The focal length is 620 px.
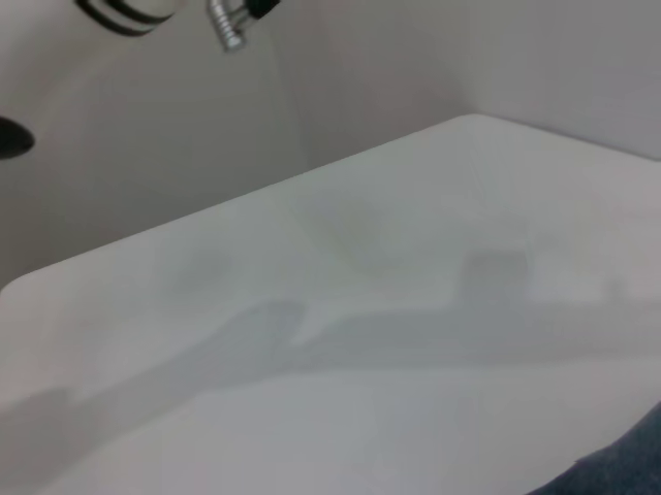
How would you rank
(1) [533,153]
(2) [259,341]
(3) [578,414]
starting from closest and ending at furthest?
(3) [578,414], (2) [259,341], (1) [533,153]

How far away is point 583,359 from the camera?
0.351 m

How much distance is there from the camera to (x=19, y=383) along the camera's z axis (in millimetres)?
474

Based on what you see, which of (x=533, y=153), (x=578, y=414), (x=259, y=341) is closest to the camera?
(x=578, y=414)

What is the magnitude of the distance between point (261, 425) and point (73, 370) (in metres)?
0.182

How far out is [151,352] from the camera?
1.525 feet

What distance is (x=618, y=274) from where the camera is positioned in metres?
0.412

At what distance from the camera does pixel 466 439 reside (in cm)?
32.1

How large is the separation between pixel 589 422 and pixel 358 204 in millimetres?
356

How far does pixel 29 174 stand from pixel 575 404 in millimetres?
1255

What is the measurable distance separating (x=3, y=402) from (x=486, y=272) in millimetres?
361

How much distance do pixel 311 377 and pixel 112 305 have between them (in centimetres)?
24.4

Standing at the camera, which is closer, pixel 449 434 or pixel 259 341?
pixel 449 434

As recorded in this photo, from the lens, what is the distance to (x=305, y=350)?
0.426m

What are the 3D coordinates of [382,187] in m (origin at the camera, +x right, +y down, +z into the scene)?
(0.047, -0.065, 0.651)

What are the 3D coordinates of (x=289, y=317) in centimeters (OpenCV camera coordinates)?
(-3.6, 5.1, 46.8)

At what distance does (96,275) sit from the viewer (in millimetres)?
630

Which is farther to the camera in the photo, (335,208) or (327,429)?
(335,208)

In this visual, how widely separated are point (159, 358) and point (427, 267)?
210mm

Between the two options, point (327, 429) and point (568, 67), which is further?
point (568, 67)

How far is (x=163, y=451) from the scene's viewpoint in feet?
1.195

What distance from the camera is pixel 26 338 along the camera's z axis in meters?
0.542

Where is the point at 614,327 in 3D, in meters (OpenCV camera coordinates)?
(0.161, 0.046, 0.368)
